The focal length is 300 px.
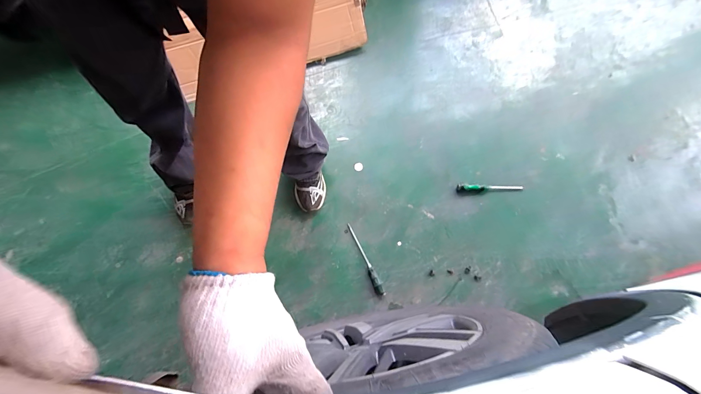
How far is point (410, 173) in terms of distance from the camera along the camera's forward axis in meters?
1.176

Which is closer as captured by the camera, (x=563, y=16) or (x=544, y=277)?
(x=544, y=277)

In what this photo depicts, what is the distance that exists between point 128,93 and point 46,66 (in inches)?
35.92

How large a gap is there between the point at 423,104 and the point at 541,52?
606 millimetres

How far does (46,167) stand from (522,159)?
179.0cm

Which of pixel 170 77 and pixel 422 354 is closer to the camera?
pixel 422 354

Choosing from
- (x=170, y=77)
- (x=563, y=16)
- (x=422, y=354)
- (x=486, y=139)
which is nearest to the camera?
(x=422, y=354)

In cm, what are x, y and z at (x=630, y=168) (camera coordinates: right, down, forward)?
(114.9, -11.9, 123.4)

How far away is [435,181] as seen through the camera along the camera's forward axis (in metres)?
1.168

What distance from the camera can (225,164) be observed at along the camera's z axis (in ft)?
0.824

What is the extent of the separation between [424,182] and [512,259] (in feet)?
1.378

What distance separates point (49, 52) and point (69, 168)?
467 millimetres

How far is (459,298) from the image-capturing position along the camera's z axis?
102.9cm

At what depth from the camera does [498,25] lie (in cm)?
136.6

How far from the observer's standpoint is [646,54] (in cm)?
136.9

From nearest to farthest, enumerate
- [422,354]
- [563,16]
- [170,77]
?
[422,354] → [170,77] → [563,16]

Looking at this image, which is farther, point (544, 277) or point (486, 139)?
point (486, 139)

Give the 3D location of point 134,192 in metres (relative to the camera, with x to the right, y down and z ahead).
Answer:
(-0.768, -0.015, 1.070)

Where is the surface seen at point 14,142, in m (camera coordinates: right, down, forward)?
(-1.242, -0.201, 1.111)

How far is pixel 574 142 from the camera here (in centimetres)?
123.3

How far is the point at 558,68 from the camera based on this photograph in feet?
4.312

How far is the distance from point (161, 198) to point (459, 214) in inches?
43.04

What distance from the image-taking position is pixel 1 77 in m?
1.143
